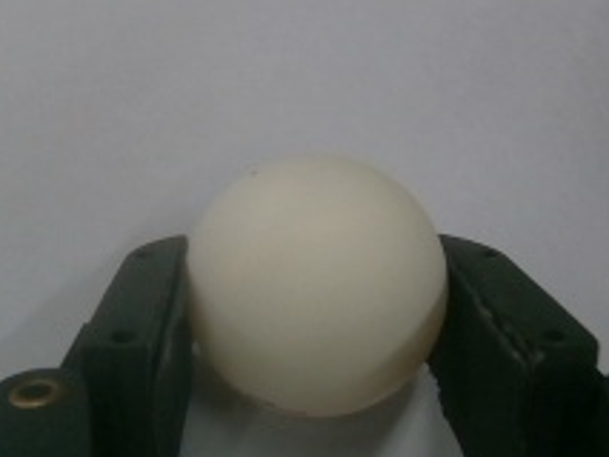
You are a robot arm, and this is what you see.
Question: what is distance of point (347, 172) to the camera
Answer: About 3.0 in.

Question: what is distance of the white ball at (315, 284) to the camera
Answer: About 2.7 in.

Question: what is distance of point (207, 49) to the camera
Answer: About 6.2 in.

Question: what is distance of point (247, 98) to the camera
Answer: About 5.9 in.

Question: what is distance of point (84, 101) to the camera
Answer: About 5.5 in.

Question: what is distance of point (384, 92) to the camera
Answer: About 6.3 in.

